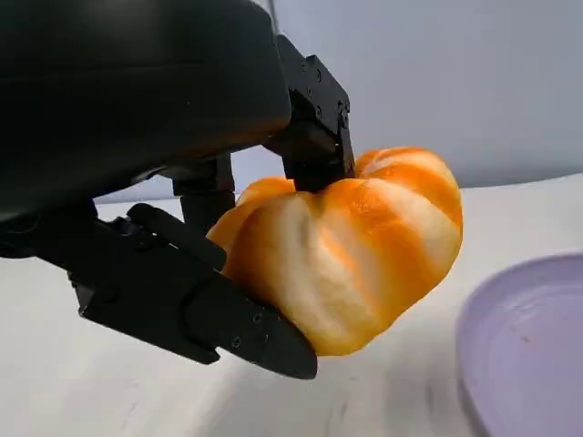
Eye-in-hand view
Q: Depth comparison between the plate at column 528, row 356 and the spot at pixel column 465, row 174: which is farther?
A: the spot at pixel column 465, row 174
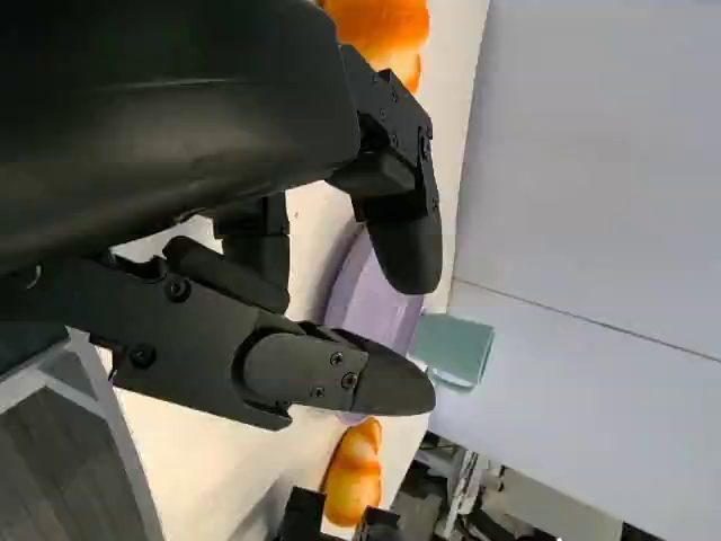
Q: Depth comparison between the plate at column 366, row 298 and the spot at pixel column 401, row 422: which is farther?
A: the spot at pixel column 401, row 422
